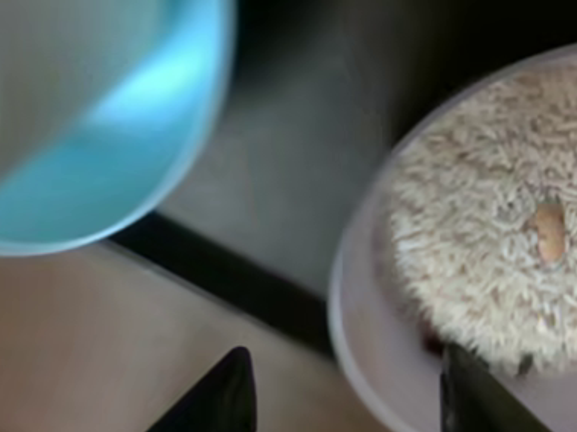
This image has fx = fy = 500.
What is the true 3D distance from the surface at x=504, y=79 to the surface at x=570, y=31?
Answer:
Approximately 21 millimeters.
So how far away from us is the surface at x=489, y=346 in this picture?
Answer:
Approximately 154 millimeters.
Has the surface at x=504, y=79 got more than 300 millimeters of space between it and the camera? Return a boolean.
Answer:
False
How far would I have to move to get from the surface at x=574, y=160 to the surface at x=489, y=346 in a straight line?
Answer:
Approximately 64 millimeters.
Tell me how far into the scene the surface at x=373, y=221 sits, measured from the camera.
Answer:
Approximately 147 millimeters.
